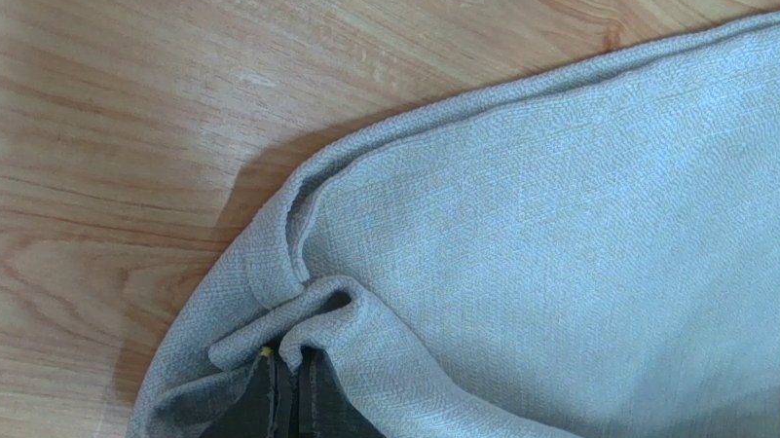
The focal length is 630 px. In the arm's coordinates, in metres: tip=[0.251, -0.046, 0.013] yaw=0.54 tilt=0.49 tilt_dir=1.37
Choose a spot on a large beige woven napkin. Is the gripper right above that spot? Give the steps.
Large beige woven napkin: at (547, 255)
Going straight down, the gripper lands at: (283, 341)
Gap right in the image: about 0.075 m
Gap up in the image: about 0.013 m
Image right, in the arm's axes = (cos(yaw), sin(yaw)) = (cos(0.54), sin(0.54)) = (0.858, 0.514)
Image up, in the arm's axes = (-sin(yaw), cos(yaw)) = (-0.514, 0.858)
Move = gap right * image right + gap up * image up = 0.075 * (0.858, 0.514) + 0.013 * (-0.514, 0.858) = (0.058, 0.050) m
Goal = tip + move = (0.251, -0.046) + (0.058, 0.050) = (0.309, 0.004) m
Length of the move = sqrt(0.058^2 + 0.050^2) = 0.077 m
Lined up (within 0.02 m)? 0.077 >= 0.02, so no
